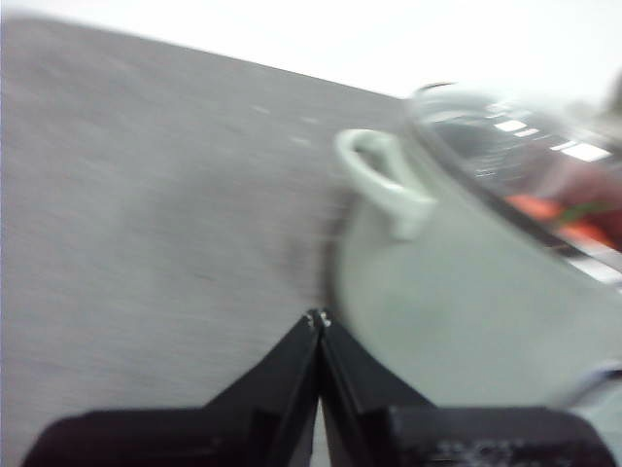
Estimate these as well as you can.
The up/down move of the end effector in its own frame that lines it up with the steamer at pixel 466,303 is 2.6 cm down.
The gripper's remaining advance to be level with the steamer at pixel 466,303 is 5.8 cm.
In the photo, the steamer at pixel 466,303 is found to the right of the gripper.
